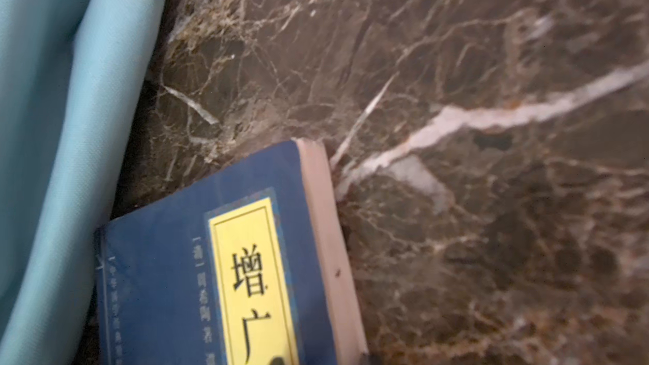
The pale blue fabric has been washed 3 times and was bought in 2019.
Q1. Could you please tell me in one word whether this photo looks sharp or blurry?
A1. Blurry

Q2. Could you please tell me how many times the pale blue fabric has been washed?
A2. The pale blue fabric has been washed 3 times.

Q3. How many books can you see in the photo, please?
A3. There is one book in view.

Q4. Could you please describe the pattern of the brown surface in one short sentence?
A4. It has a marble-like pattern with pale veins running through it.

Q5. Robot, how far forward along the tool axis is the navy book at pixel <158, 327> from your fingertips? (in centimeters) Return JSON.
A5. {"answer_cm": 2.6}

